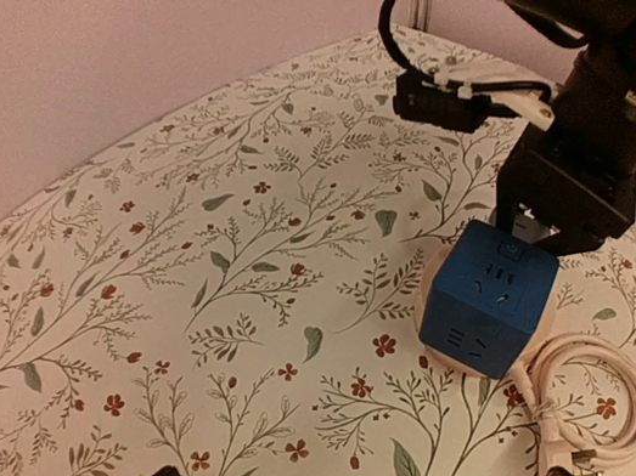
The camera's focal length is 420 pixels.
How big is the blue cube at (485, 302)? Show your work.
Real size ≈ 7.7 cm
Edges: (457, 359), (517, 239)
Size in pixels = √((517 - 457)² + (359 - 239)²) = 134 px
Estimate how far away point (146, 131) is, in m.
0.455
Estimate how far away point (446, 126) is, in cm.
22.0
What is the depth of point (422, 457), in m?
0.238
